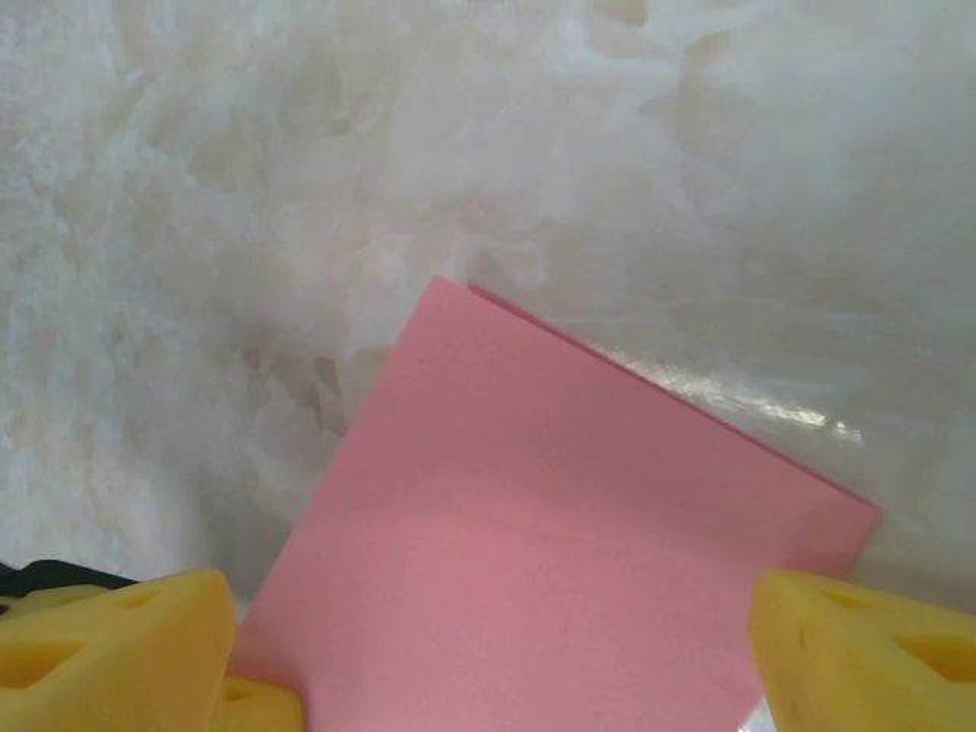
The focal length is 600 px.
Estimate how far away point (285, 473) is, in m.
0.180
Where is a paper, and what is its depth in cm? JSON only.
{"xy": [529, 545], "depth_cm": 12.5}
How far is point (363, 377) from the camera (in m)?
0.162
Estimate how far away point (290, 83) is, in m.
0.185
